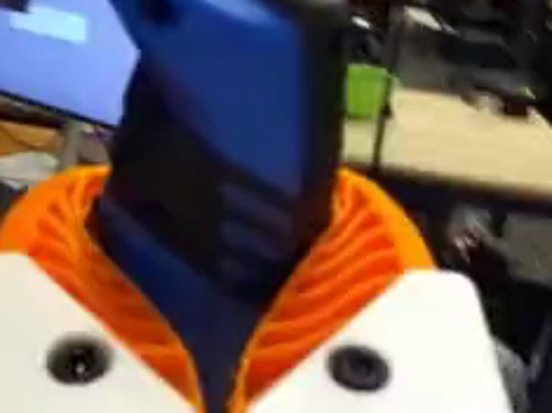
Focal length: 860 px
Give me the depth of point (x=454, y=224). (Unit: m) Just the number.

2.93

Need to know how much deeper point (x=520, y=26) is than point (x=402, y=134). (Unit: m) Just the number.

3.45

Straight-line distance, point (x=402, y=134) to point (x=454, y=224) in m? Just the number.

0.61

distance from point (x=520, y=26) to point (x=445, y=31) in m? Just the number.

1.40

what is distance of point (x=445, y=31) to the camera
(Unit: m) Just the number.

7.24

